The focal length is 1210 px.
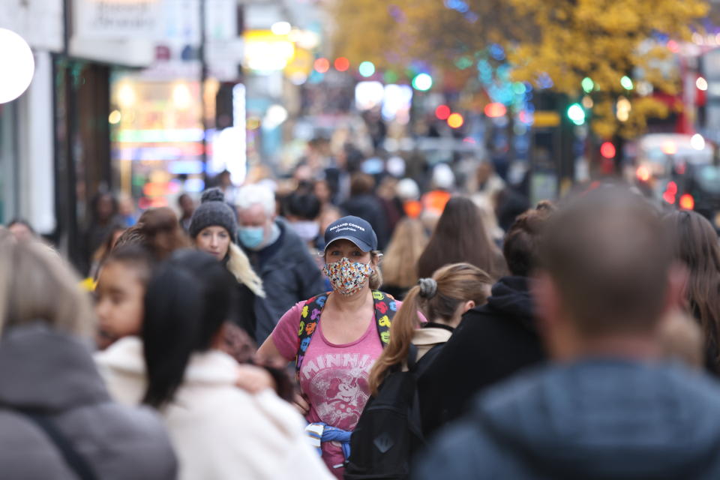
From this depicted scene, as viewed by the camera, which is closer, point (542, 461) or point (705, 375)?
point (542, 461)

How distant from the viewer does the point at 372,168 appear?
2998cm

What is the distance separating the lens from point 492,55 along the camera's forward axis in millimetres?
36812

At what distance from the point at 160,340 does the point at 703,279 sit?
2995mm

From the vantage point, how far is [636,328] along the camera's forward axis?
2312mm

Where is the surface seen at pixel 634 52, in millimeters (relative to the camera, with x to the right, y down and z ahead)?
(4778, -3275, 21062)

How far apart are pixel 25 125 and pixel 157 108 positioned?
887cm

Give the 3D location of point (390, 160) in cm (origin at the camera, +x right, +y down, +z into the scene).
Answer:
(80, -211, 3198)

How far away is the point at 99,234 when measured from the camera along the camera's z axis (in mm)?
14320

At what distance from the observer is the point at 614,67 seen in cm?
2131

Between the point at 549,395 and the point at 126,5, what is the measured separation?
46.5 ft

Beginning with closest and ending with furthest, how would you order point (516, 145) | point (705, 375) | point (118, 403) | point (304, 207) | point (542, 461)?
point (542, 461) < point (118, 403) < point (705, 375) < point (304, 207) < point (516, 145)

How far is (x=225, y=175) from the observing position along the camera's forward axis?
19594 mm

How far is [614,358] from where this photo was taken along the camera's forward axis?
2301mm

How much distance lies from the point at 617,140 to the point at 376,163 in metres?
9.80

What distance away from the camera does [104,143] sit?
80.0 ft

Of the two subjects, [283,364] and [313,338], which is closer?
[283,364]

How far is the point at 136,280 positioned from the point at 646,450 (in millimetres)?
1813

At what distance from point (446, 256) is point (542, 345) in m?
3.44

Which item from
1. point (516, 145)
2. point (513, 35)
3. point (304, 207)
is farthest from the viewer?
point (516, 145)

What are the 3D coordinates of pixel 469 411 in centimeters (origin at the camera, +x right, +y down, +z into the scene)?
(43, 67, 470)

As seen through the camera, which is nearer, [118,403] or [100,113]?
[118,403]

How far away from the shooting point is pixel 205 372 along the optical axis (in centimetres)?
321
